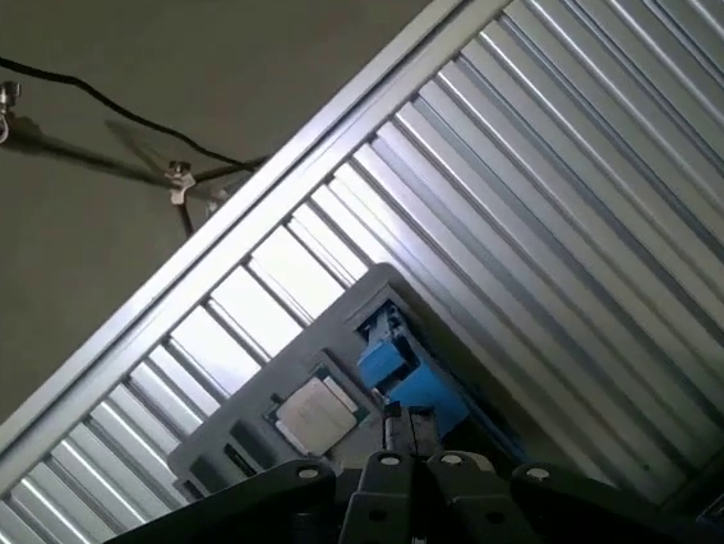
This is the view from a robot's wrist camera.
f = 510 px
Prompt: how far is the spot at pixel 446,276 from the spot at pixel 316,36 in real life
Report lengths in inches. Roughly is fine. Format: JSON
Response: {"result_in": 35}

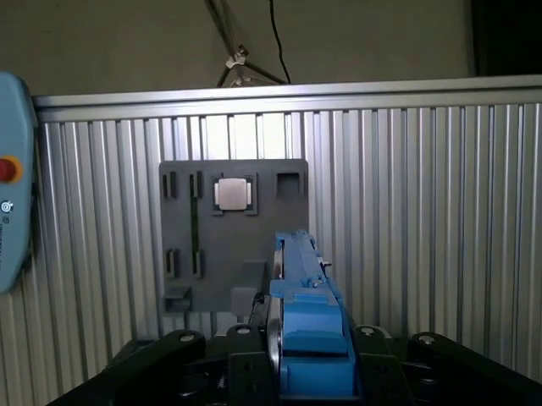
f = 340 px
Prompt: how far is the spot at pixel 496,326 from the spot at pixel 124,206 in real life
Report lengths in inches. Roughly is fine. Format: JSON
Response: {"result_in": 22}

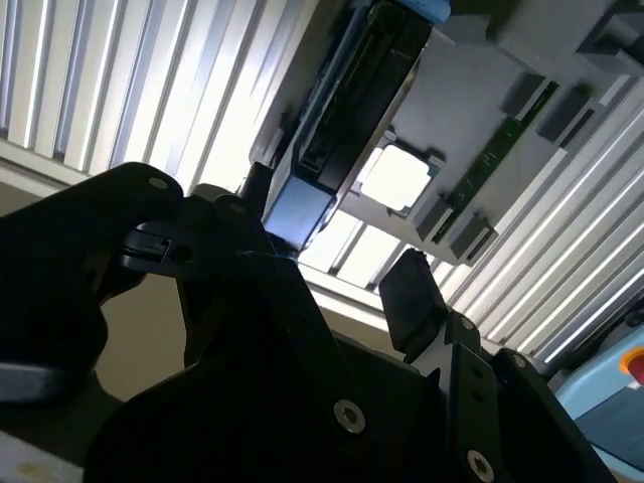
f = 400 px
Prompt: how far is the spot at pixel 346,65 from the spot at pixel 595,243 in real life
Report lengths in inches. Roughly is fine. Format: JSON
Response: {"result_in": 13}

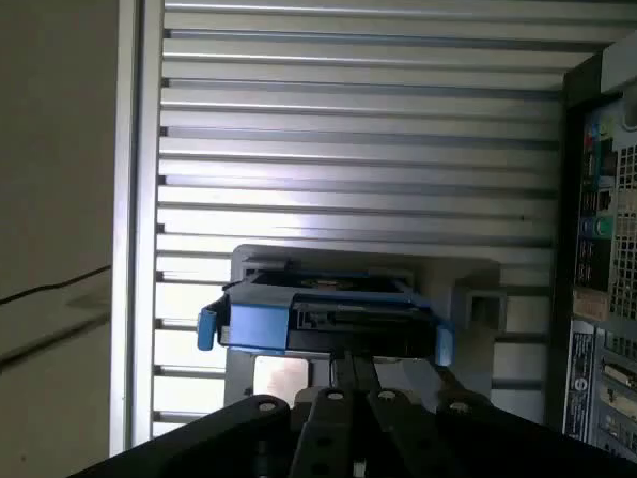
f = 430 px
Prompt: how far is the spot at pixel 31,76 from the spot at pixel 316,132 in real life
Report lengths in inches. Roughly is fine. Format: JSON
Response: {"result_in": 46}

